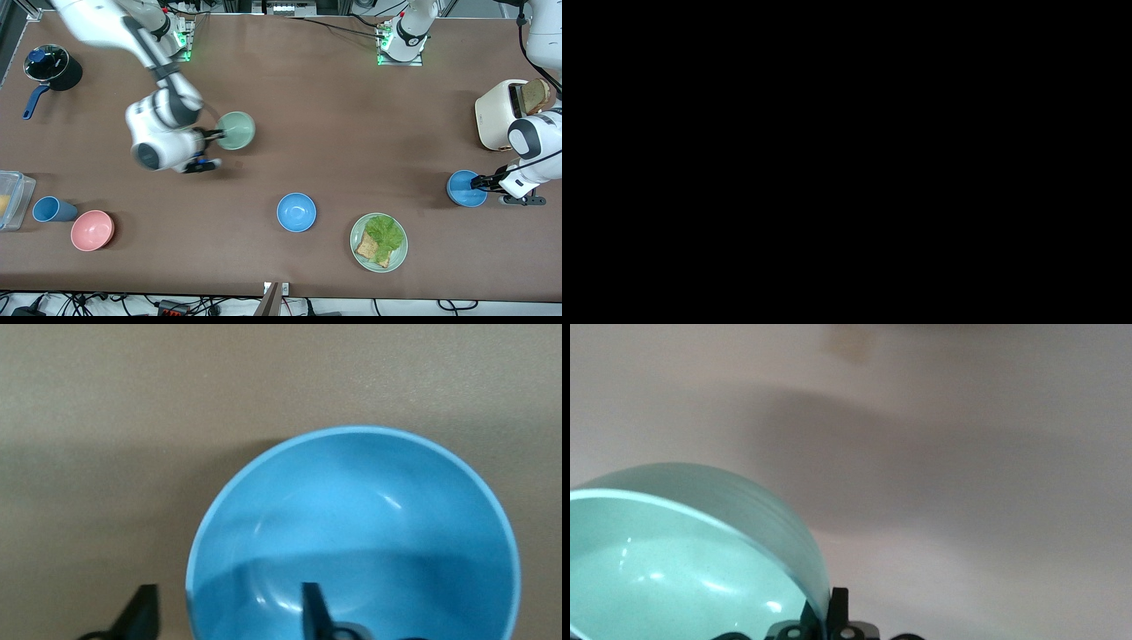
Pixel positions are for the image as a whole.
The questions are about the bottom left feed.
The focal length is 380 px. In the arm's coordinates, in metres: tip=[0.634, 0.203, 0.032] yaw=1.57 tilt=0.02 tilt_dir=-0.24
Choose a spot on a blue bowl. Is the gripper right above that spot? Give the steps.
Blue bowl: at (353, 556)
Spot straight below the gripper: (232, 585)
Gap right in the image ≈ 0.063 m
Gap up in the image ≈ 0.005 m
Image right, in the arm's axes = (cos(yaw), sin(yaw)) = (cos(1.57), sin(1.57)) = (0.001, 1.000)
Image up, in the arm's axes = (-sin(yaw), cos(yaw)) = (-1.000, 0.001)
Move = gap right * image right + gap up * image up = 0.063 * (0.001, 1.000) + 0.005 * (-1.000, 0.001) = (-0.005, 0.063) m
New position = tip + move = (0.634, 0.203) + (-0.005, 0.063) = (0.629, 0.266) m
Distance to move = sqrt((-0.005)^2 + 0.063^2) = 0.063 m
Lined up (within 0.02 m)? 0.063 >= 0.02, so no
